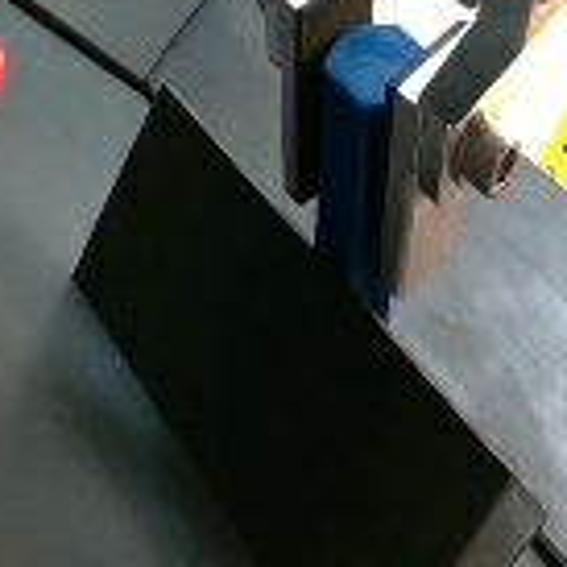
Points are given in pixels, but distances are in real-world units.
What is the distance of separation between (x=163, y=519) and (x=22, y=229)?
0.089m

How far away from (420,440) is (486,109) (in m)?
0.049

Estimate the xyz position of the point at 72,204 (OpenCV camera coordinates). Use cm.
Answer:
(-7.3, -2.0, 23.2)

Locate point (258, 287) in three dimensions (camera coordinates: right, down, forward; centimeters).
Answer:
(-0.6, 0.1, 15.2)

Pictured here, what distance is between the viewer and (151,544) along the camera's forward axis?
0.400ft

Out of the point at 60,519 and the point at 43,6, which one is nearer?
the point at 60,519

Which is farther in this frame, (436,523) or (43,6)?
(43,6)

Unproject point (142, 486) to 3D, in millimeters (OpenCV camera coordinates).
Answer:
(-29, 32, 134)

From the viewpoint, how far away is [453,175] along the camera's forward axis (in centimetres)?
11.4

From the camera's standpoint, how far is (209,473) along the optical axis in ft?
0.500

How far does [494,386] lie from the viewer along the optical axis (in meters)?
0.372

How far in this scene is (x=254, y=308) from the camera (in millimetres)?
152

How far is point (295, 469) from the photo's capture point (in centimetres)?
14.0

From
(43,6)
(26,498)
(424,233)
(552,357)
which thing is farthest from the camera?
(43,6)

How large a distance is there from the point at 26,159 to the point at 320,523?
15.4 centimetres

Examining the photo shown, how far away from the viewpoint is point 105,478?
0.128 m

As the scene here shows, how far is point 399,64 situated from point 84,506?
0.088 metres

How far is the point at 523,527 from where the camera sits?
0.570 feet

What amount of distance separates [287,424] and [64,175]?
143mm

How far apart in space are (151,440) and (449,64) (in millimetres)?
90

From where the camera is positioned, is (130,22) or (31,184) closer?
(31,184)

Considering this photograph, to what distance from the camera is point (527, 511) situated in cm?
17.3

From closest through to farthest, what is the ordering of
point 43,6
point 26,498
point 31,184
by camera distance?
point 26,498
point 31,184
point 43,6
